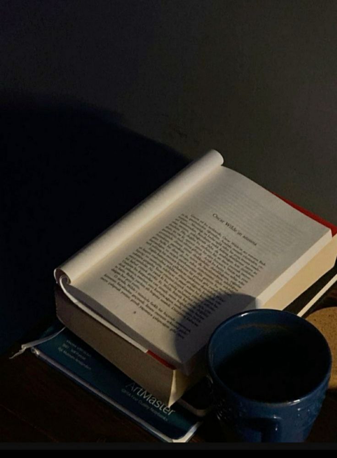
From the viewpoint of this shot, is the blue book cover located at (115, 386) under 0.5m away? no
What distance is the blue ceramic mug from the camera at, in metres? The blue ceramic mug sits about 0.763m away.
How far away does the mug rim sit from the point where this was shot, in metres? It's roughly 0.750m from the lens.
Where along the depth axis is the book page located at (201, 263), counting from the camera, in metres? Depth: 0.803m.
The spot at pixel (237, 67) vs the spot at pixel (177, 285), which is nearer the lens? That's the spot at pixel (177, 285).
